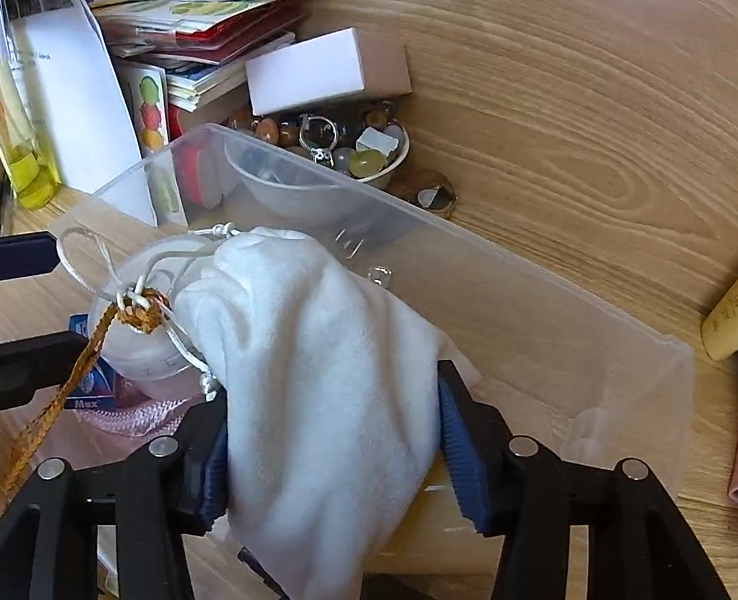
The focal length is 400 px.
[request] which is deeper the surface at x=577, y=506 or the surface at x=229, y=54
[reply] The surface at x=229, y=54
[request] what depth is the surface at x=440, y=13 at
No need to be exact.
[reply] About 184 millimetres
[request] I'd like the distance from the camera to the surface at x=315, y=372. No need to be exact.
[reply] About 95 millimetres
